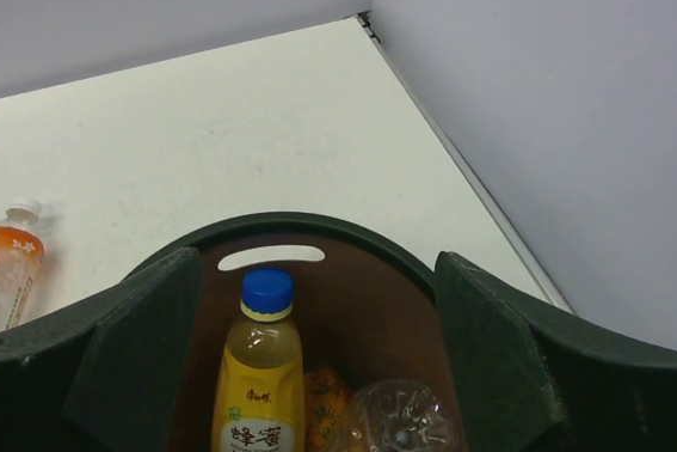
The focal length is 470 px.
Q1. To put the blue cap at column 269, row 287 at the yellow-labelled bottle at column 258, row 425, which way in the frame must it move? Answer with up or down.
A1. down

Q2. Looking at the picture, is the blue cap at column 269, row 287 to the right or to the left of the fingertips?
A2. left

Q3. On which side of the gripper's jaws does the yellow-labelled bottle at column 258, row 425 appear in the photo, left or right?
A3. left

